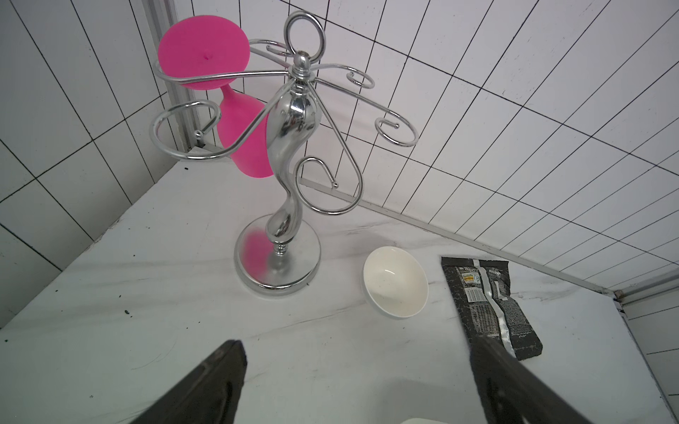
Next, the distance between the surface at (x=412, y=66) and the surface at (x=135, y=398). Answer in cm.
56.0 centimetres.
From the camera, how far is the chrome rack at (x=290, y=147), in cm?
24.6 centimetres.
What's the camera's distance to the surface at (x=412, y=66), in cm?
38.3 centimetres.
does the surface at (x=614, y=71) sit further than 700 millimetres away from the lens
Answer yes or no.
No.
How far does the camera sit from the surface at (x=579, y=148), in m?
0.425 metres.
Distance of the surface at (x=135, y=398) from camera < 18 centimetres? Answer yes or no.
No.
